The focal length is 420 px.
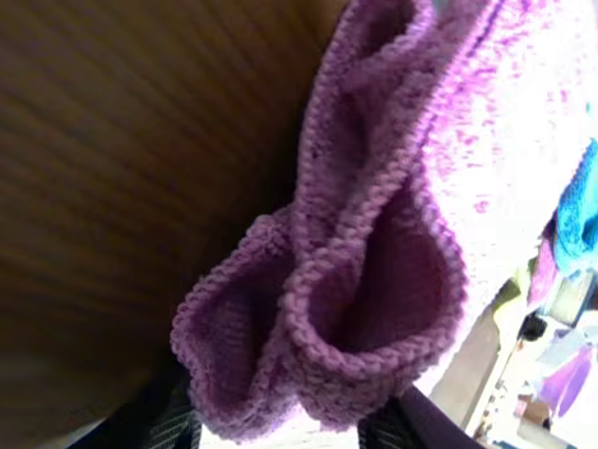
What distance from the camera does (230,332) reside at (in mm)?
84

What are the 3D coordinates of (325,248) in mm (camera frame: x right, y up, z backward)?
(4, -4, -72)

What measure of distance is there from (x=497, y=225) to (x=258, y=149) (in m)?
0.052

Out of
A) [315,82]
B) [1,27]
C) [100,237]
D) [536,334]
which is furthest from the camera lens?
[536,334]

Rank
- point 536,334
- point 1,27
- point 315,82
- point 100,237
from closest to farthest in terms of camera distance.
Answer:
point 1,27 → point 100,237 → point 315,82 → point 536,334

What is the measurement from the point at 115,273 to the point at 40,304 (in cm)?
1.3

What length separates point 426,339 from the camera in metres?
0.064

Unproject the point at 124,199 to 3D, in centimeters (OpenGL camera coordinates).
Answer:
(-3.0, 0.4, -6.8)

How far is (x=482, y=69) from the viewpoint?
2.93 inches

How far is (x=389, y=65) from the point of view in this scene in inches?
3.18

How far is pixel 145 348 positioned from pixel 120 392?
0.010m

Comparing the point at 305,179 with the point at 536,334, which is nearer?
the point at 305,179

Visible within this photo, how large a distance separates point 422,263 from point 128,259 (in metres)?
0.051

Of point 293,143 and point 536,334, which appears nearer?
point 293,143

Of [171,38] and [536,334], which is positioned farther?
[536,334]

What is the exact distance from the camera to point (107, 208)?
6.7cm

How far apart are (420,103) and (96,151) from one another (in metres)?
0.054

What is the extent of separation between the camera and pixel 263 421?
77mm

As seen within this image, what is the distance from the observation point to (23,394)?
0.066 m

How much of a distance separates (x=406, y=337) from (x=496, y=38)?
5.4 cm

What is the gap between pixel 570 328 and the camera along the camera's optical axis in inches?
46.42

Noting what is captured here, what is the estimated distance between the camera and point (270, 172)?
0.097 m

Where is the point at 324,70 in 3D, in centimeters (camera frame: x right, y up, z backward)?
(0.5, 3.3, -8.9)
